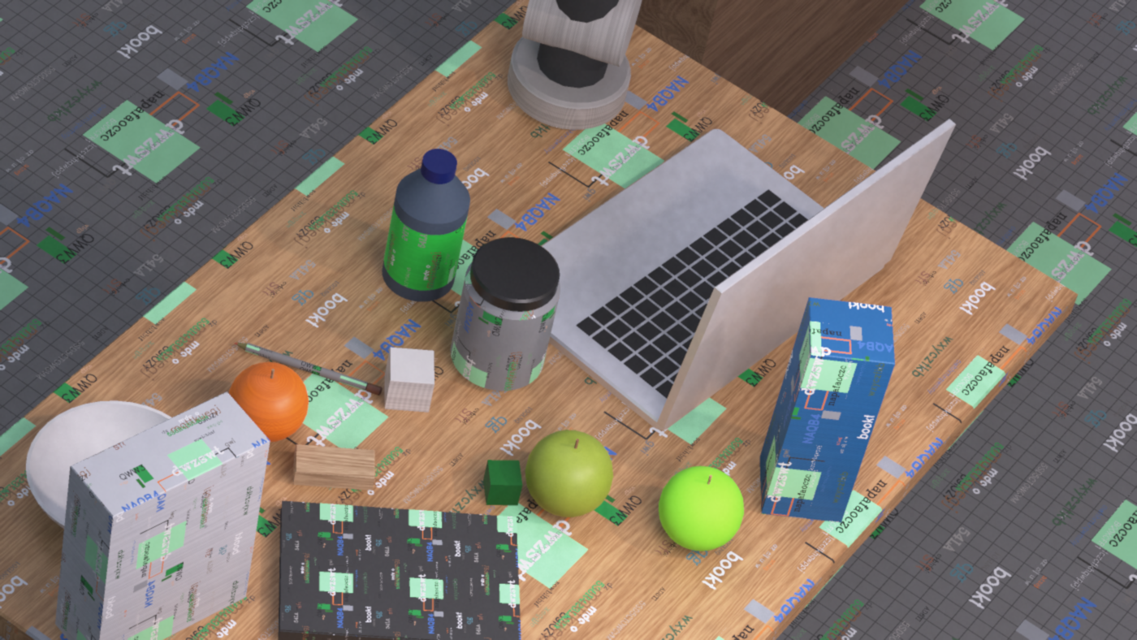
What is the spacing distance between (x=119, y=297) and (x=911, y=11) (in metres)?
1.143

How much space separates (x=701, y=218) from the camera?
11.107 ft

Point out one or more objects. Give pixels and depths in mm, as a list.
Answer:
- pen (310, 368): 3199 mm

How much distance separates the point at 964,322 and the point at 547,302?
430 mm

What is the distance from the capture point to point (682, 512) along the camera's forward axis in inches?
121.96

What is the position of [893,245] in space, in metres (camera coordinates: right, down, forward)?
(0.293, -0.067, 3.367)

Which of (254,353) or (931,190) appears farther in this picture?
(931,190)

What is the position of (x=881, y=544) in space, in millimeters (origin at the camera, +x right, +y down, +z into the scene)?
(348, 249, 4148)

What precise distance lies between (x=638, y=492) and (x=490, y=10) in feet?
5.094

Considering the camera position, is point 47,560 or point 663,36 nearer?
point 47,560

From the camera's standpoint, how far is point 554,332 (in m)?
3.264

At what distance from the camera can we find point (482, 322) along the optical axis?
10.374 ft

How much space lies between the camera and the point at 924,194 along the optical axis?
452.9 centimetres

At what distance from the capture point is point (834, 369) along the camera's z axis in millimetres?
3040

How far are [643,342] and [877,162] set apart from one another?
4.383ft

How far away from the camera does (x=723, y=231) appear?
3379mm

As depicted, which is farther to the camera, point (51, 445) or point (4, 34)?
point (4, 34)

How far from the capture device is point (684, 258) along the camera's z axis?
334.7cm
